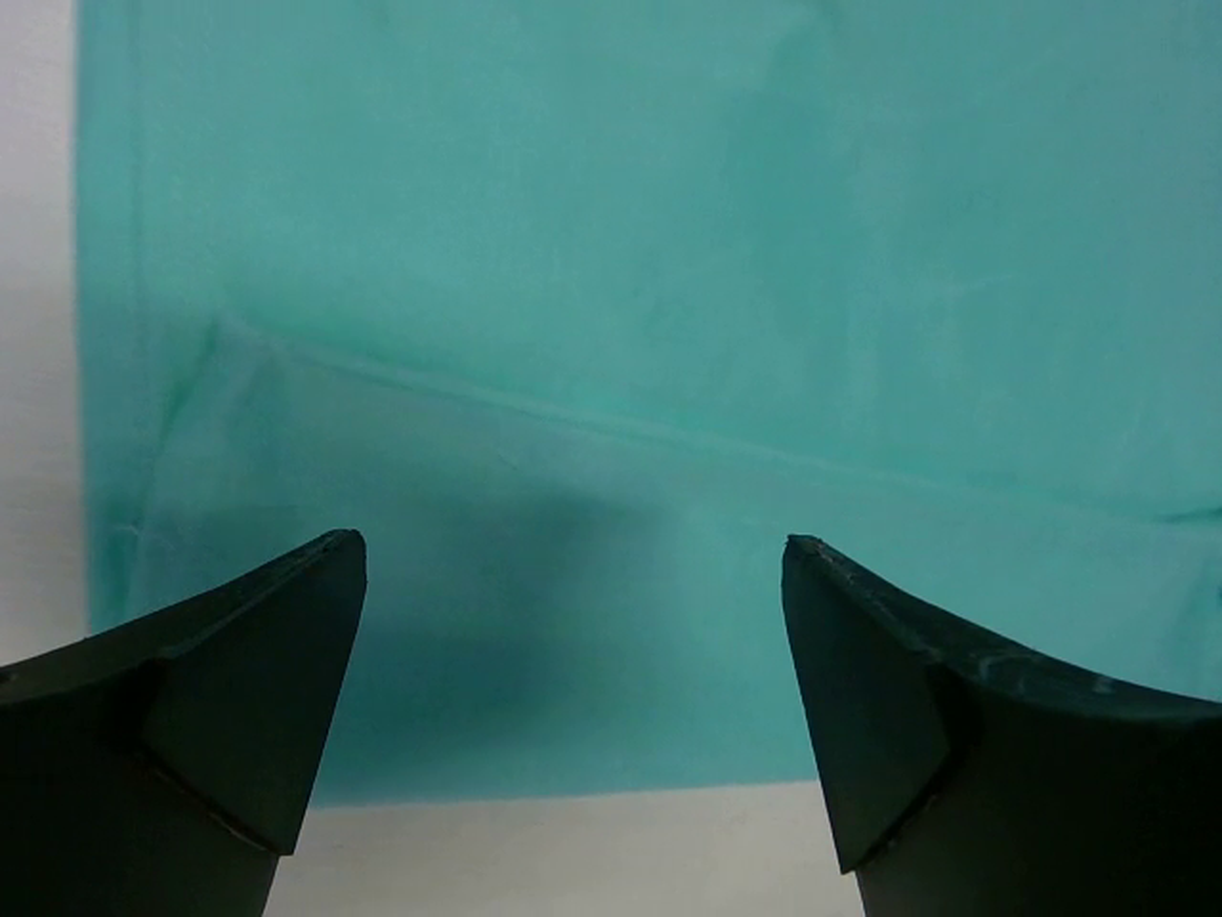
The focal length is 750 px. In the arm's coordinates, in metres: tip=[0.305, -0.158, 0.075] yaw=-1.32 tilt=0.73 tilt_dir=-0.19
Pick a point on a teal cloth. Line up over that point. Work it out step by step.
Teal cloth: at (583, 300)
Where the gripper would land: (497, 476)
Offset right in the picture ≈ 0.025 m
Offset up in the picture ≈ 0.047 m
Picture right, in the arm's axes = (cos(yaw), sin(yaw)) = (cos(-1.32), sin(-1.32)) = (0.248, -0.969)
Picture up, in the arm's axes = (-sin(yaw), cos(yaw)) = (0.969, 0.248)
Move = offset right × picture right + offset up × picture up = 0.025 × (0.248, -0.969) + 0.047 × (0.969, 0.248) = (0.052, -0.013) m
Goal = tip + move = (0.305, -0.158) + (0.052, -0.013) = (0.357, -0.171) m
Length of the move = √(0.052² + (-0.013)²) = 0.054 m
Lined up before the move (within 0.02 m)? 0.054 ≥ 0.02, so no
